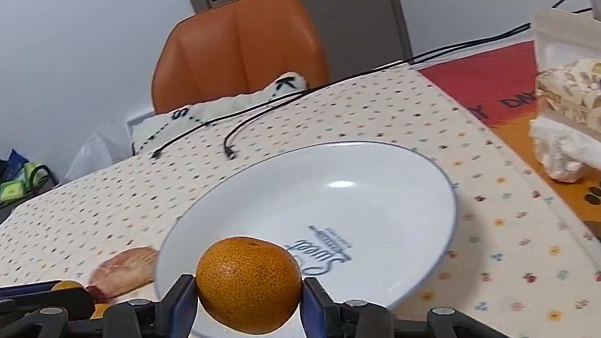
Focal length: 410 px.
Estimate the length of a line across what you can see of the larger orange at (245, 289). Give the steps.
Physical size ≈ 3.2 cm
Edge pixels: (233, 328), (262, 240)
Size in pixels = √((262 − 233)² + (328 − 240)²) = 93 px
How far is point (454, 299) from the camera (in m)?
0.208
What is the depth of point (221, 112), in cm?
93.6
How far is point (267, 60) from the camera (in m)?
0.952
